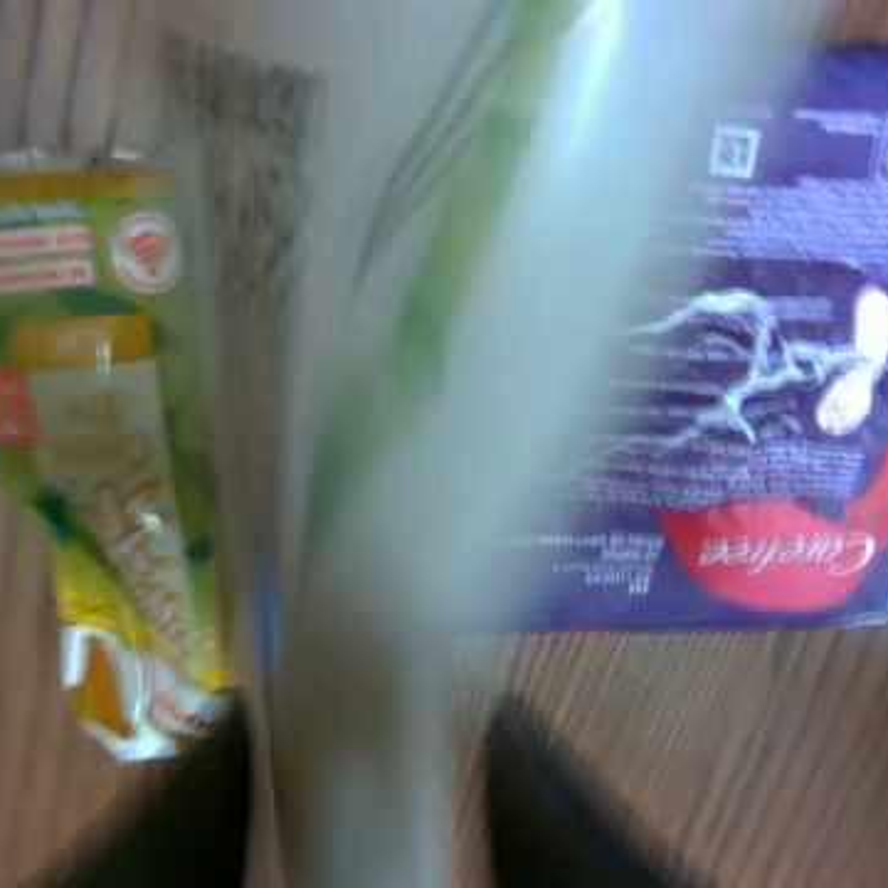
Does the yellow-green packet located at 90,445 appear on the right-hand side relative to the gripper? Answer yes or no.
No

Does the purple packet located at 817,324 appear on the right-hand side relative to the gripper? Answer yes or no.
Yes

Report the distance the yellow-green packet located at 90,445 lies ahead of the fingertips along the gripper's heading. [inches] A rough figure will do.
Approx. 3 in

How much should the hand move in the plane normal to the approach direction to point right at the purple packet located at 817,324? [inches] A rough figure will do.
Right 4 in, up 1 in

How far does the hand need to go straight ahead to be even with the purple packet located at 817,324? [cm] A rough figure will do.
Approx. 8 cm

